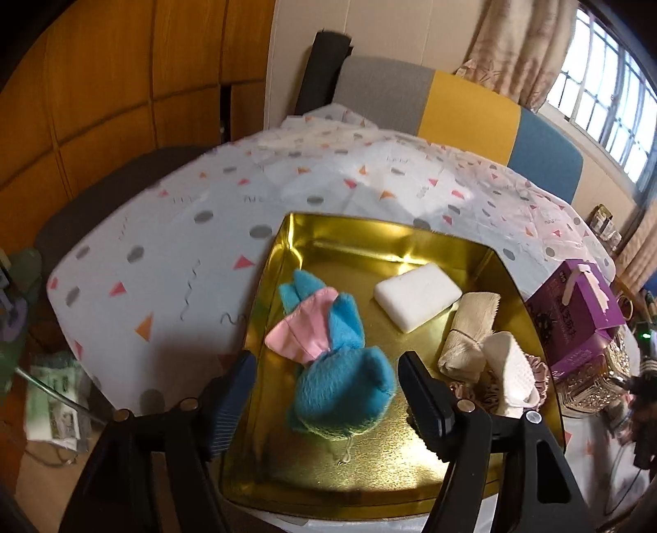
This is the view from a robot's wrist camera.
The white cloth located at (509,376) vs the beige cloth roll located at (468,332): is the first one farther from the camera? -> no
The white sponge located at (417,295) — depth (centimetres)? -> 25 cm
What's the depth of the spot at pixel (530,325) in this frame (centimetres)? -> 21 cm
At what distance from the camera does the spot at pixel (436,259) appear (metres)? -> 0.31 m
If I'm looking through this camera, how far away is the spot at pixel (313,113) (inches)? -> 35 in
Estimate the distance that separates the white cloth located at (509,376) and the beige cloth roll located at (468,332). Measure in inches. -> 3 in
